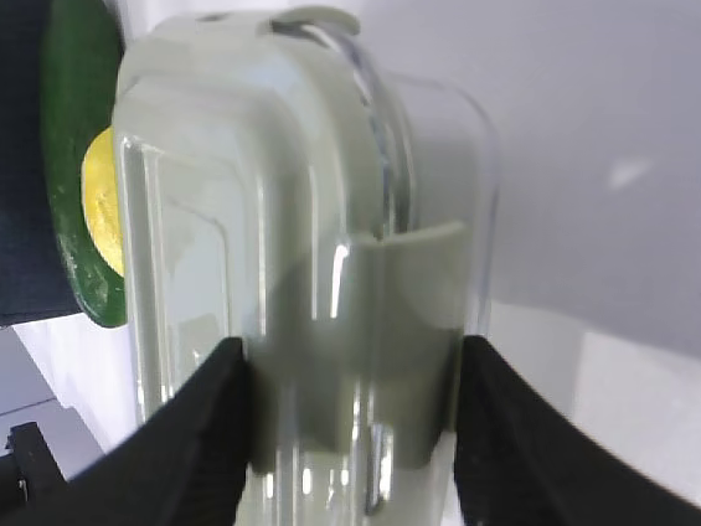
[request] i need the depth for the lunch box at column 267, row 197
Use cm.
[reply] 9.4 centimetres from the camera.
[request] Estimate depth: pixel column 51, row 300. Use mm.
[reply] About 376 millimetres from the camera.
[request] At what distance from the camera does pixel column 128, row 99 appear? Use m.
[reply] It's roughly 0.136 metres from the lens.
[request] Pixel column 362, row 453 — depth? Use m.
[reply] Its depth is about 0.099 metres.
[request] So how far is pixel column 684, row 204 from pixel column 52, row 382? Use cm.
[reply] Roughly 64.8 centimetres.
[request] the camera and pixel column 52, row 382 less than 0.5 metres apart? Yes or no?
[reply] no
